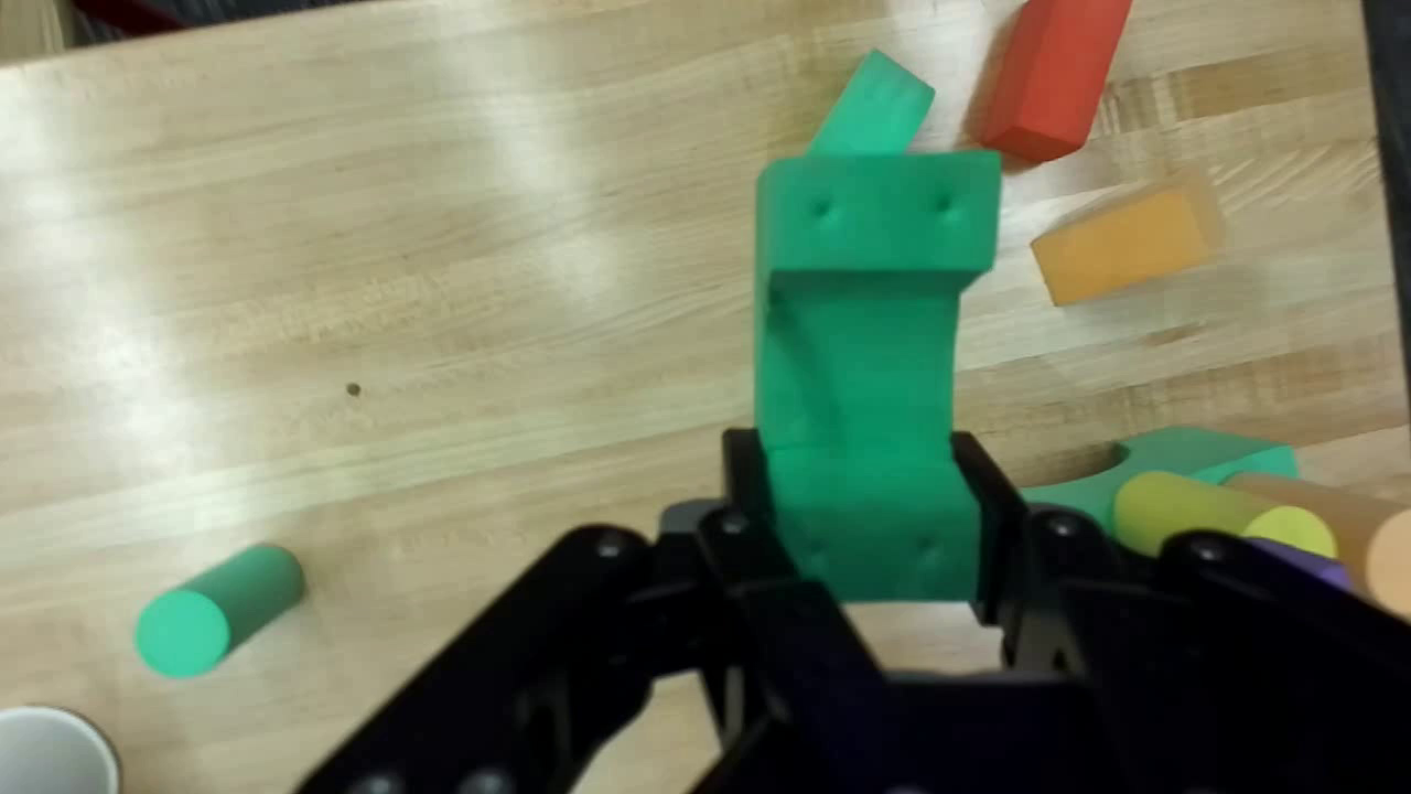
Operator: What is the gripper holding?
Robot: A green notched block
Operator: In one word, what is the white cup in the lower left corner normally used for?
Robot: Drinking
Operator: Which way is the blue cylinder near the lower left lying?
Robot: The cylinder near the lower left is green, not blue.
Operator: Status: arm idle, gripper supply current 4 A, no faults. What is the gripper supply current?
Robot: 4 A
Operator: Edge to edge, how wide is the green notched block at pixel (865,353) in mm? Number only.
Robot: 37
